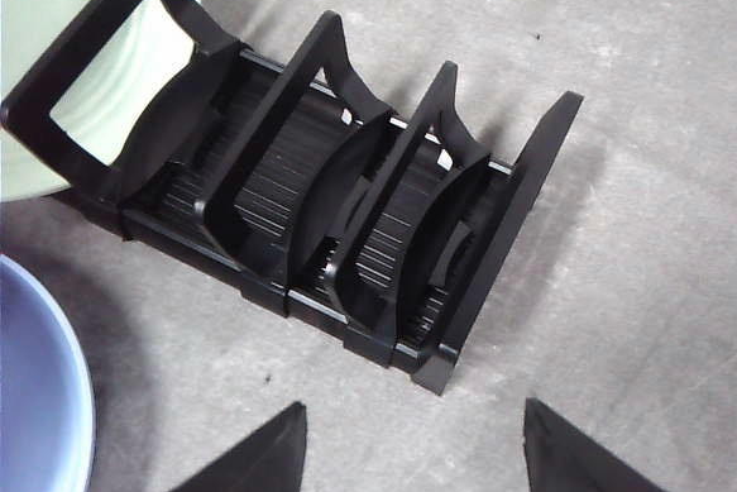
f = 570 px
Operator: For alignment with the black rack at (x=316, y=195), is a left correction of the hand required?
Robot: yes
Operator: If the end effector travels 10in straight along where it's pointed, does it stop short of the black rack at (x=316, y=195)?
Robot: no
